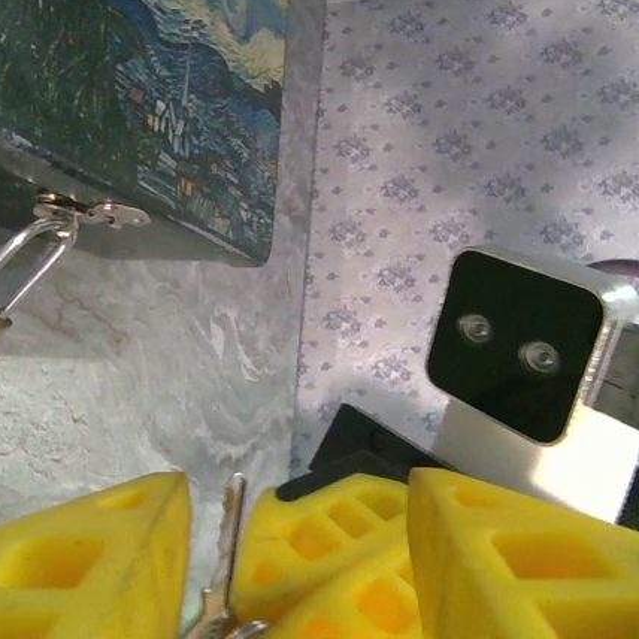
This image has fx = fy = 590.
<question>Because of the painted box at (147, 57), which side of the frame is the risky lane, right or left?</question>
<answer>Left.</answer>
<question>If one arm comes in from the left edge of the photo and another from the right, which arm is nearer to the metal hasp at (87, 211), left or right?</question>
<answer>Left.</answer>
<question>If a marble started at the metal hasp at (87, 211) and rolled straight toward the right edge of the photo, would it cross the photo's centre line?</question>
<answer>Yes.</answer>
